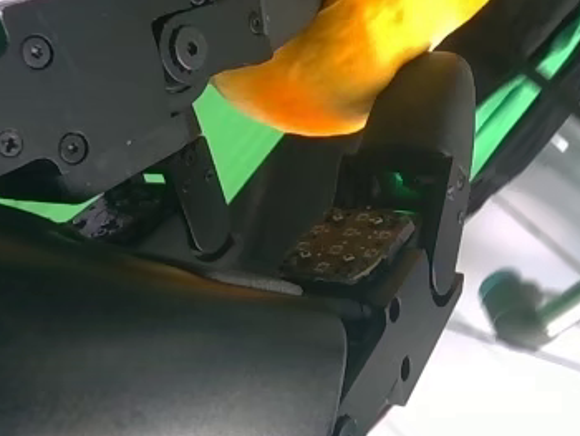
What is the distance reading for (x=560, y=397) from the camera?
186.3 centimetres

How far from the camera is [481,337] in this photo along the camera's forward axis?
1.923m

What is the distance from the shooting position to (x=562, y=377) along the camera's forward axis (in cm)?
186.5

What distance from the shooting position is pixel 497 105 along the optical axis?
2.743 feet

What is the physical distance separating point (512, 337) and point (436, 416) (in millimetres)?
631

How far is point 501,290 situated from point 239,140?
1081 millimetres

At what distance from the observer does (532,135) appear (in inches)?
45.33

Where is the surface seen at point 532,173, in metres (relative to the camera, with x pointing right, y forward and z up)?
(0.654, 1.680, 0.119)

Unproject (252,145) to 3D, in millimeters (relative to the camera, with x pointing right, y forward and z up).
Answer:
(-32, 574, 65)

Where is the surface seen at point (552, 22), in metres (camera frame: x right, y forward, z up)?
(0.343, 0.792, 0.255)

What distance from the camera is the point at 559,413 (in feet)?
6.107

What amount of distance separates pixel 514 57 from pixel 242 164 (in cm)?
40.2

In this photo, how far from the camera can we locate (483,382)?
75.83 inches

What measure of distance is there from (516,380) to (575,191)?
628 mm

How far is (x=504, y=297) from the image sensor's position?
1453 millimetres

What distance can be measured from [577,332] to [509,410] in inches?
15.59

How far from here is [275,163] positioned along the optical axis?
2.931 feet
